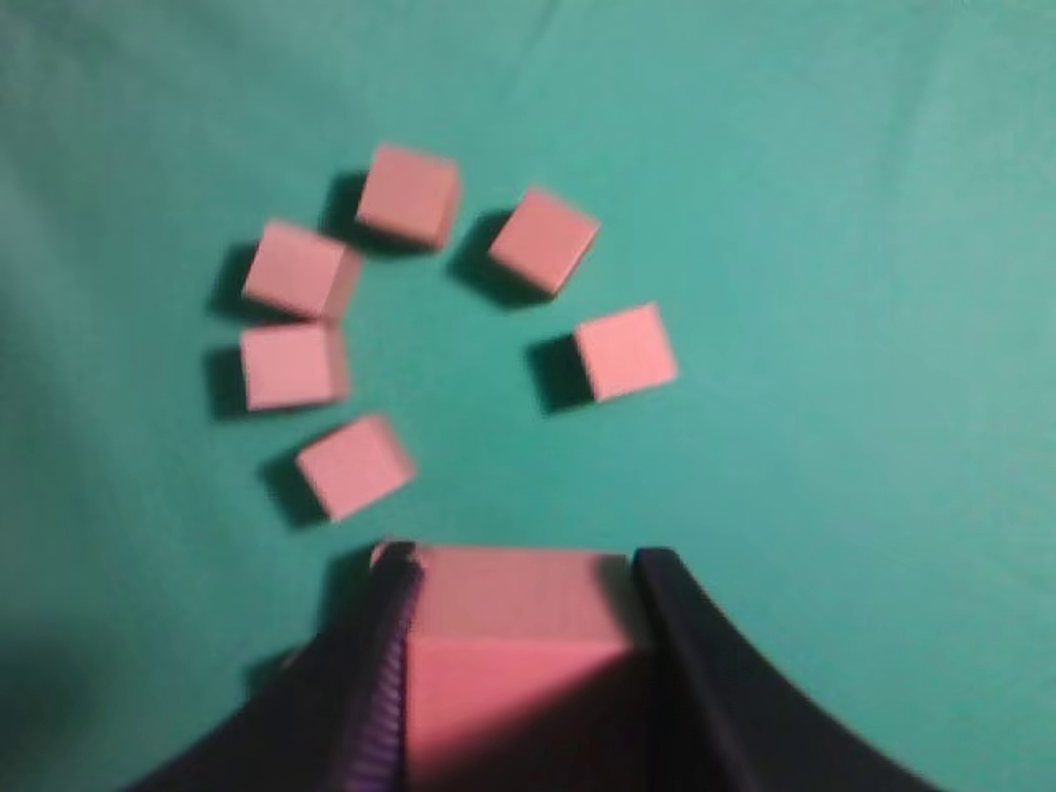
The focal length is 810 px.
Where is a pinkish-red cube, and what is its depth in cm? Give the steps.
Location: (624, 347)
Edge pixels: (584, 364), (668, 340)
Apparent span = √((668 - 584)² + (364 - 340)²) = 87 px
Real span ≈ 3.2 cm
Distance from the camera = focal length · real span / apparent span = 810 · 3.2 / 87 = 29.8 cm
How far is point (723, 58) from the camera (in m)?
0.34
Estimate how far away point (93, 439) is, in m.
0.33
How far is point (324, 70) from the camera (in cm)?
33.6
